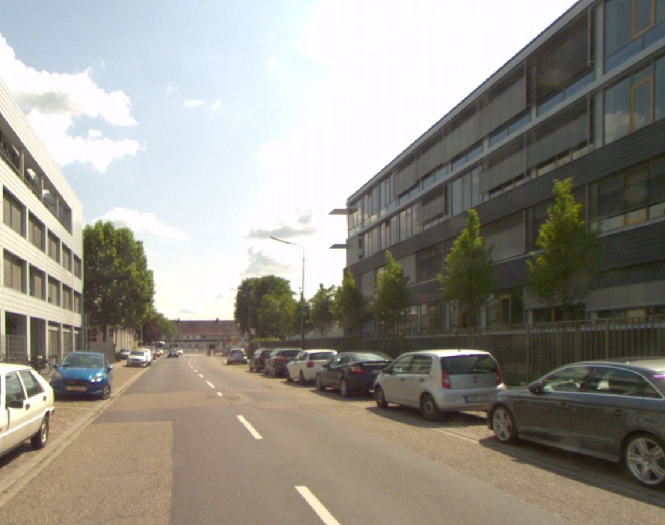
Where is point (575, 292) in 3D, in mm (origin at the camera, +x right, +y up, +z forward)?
(6084, -946, 16219)

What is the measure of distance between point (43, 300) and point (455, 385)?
30105 millimetres

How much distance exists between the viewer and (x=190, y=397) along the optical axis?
14792 mm

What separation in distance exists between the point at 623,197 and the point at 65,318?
113 feet

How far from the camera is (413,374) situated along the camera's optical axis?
12.3 m

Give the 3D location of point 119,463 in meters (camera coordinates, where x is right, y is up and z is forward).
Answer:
(-3.10, -2.92, 6.97)

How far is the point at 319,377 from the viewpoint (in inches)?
749

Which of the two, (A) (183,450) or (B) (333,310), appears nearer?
(A) (183,450)

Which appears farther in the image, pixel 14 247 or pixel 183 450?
pixel 14 247

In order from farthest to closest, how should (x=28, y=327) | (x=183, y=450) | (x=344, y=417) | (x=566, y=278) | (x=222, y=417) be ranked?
(x=28, y=327) > (x=566, y=278) > (x=344, y=417) > (x=222, y=417) > (x=183, y=450)

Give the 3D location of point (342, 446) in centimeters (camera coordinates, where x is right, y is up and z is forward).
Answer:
(11, -282, 809)

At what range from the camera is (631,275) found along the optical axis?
80.2ft

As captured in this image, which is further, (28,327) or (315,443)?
(28,327)

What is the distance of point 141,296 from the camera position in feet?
168

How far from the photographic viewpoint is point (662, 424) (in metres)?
6.53

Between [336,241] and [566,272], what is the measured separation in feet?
137

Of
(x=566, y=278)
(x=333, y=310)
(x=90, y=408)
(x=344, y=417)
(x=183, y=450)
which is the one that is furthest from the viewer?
(x=333, y=310)

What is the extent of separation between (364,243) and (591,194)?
1094 inches

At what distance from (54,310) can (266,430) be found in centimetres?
3080

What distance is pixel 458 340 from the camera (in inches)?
829

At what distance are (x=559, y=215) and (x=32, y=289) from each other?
28.0 meters

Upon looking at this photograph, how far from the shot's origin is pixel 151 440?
346 inches

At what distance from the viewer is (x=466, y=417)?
1245cm
